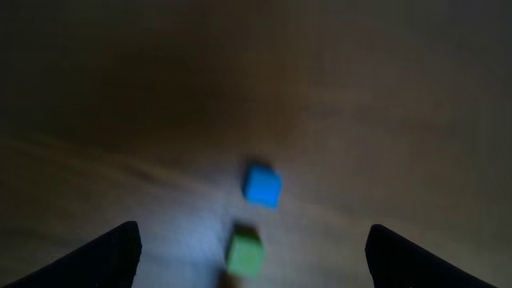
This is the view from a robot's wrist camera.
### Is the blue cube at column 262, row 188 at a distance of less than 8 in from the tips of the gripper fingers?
yes

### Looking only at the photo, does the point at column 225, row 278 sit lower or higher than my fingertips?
The point at column 225, row 278 is lower in the photo.

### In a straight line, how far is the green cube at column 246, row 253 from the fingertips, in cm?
12.0 cm away.

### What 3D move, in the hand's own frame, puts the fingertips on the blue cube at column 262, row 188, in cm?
The hand-frame displacement from the fingertips to the blue cube at column 262, row 188 is 0.3 cm to the right, 5.2 cm down and 10.4 cm forward.

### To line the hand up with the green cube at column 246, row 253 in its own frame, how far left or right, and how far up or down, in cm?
You'd move 0.9 cm to the left and 9.4 cm down.

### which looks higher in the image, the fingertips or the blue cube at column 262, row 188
The blue cube at column 262, row 188 is higher in the image.

